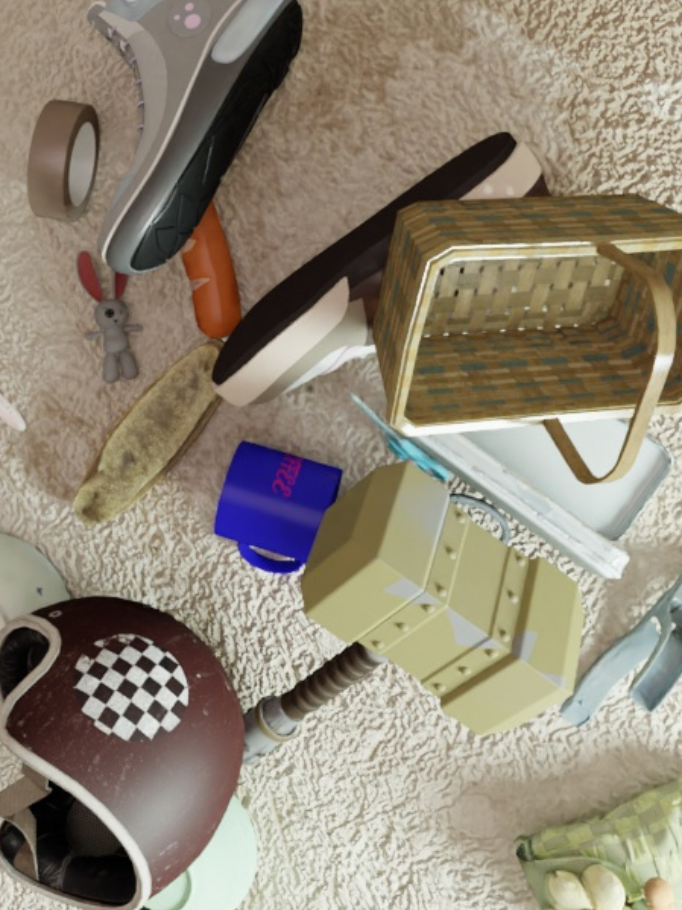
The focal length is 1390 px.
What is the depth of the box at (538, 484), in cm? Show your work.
Edge pixels: (417, 436), (617, 578)
Real size across the line of sight ≈ 18.6 cm
Size in the image = √((617 − 417)² + (578 − 436)²) = 245 px
Depth = focal length × real size / size in the image = 1390 × 18.6 / 245 = 105.5 cm
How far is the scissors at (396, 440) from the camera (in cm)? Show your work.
Edge pixels: (350, 398), (449, 479)
Real size across the line of sight ≈ 9.8 cm
Size in the image = √((449 − 350)² + (479 − 398)²) = 128 px
Depth = focal length × real size / size in the image = 1390 × 9.8 / 128 = 106.4 cm
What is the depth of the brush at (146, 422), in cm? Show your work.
Edge pixels: (221, 343), (74, 511)
Real size across the line of sight ≈ 18.4 cm
Size in the image = √((221 − 74)² + (511 − 343)²) = 223 px
Depth = focal length × real size / size in the image = 1390 × 18.4 / 223 = 114.7 cm
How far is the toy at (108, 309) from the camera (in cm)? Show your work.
Edge pixels: (88, 252), (107, 383)
Real size across the line of sight ≈ 10.9 cm
Size in the image = √((107 − 88)² + (383 − 252)²) = 132 px
Depth = focal length × real size / size in the image = 1390 × 10.9 / 132 = 114.8 cm
